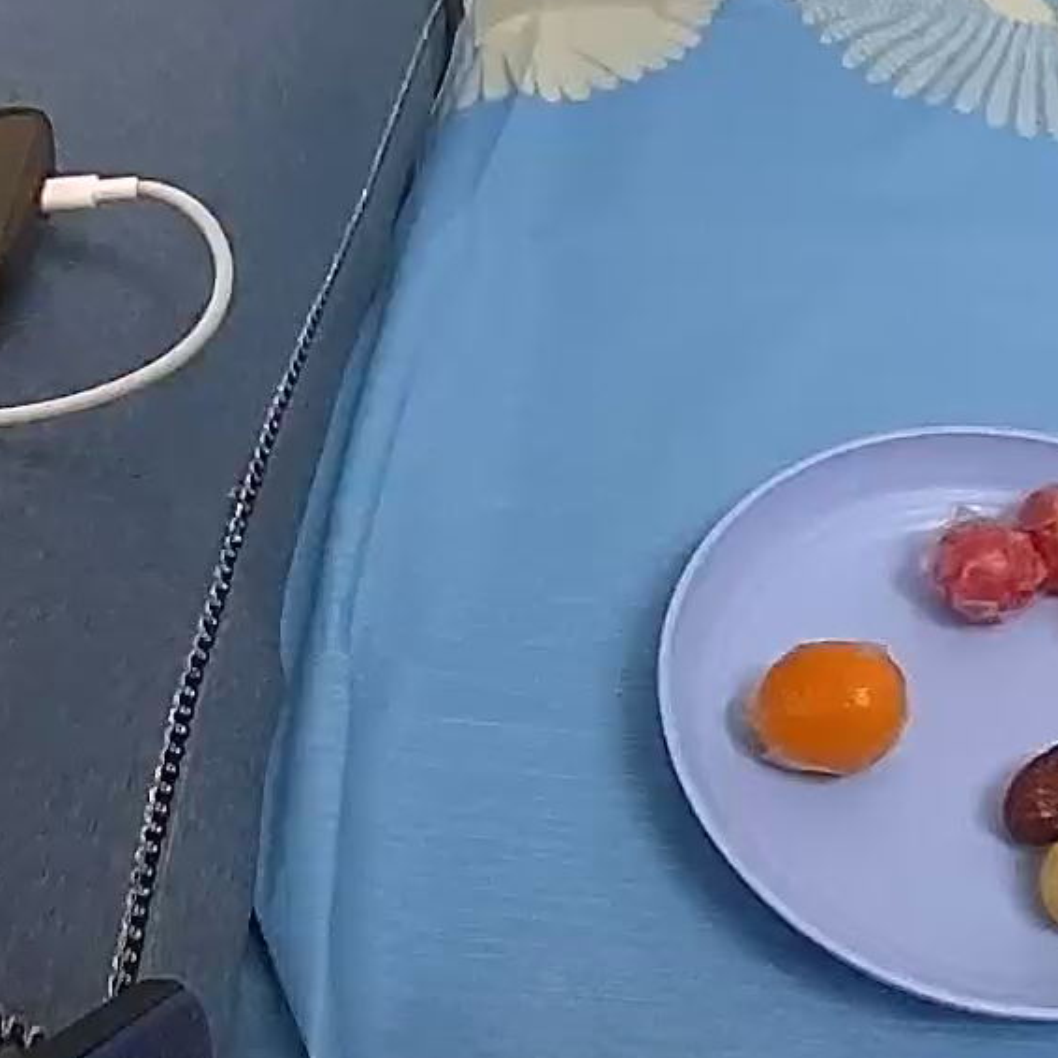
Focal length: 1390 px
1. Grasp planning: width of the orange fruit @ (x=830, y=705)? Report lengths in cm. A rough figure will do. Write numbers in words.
Four centimetres
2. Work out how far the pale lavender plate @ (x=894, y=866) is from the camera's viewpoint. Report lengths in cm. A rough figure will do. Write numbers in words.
Thirty-five centimetres
